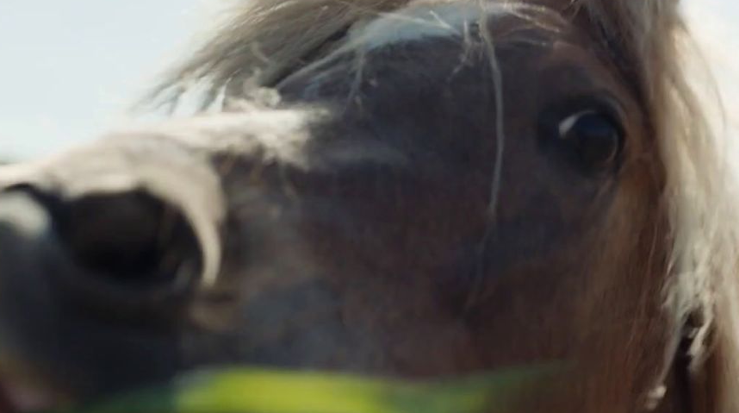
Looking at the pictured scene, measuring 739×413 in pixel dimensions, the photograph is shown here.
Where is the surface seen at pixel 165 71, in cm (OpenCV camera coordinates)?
(-47, -31, 261)

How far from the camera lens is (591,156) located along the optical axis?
6.71ft

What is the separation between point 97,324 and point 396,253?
62cm

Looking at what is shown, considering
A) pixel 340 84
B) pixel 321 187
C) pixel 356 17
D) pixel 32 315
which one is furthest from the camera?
pixel 356 17

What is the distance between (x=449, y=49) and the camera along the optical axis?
6.66 feet

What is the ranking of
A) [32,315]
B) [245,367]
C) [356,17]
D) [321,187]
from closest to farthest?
[32,315]
[245,367]
[321,187]
[356,17]

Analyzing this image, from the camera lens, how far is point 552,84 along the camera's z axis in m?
2.07

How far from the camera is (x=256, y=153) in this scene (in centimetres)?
158

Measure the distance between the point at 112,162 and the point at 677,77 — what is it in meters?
1.35

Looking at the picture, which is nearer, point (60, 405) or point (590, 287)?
point (60, 405)

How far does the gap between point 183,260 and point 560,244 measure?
0.88 metres

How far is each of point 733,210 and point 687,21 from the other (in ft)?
1.37

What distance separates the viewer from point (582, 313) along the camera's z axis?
6.55 ft

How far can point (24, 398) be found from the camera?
1127 millimetres

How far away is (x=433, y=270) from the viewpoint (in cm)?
177

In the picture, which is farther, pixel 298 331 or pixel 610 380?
pixel 610 380

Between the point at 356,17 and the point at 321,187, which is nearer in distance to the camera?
the point at 321,187

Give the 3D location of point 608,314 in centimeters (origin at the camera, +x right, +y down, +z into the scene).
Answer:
(44, 20, 206)

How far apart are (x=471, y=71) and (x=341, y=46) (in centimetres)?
27

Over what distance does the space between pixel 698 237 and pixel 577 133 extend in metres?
0.33

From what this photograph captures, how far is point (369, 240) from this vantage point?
1665mm

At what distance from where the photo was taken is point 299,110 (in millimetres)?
1804

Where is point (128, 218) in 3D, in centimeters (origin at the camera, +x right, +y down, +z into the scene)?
(-26, 1, 121)
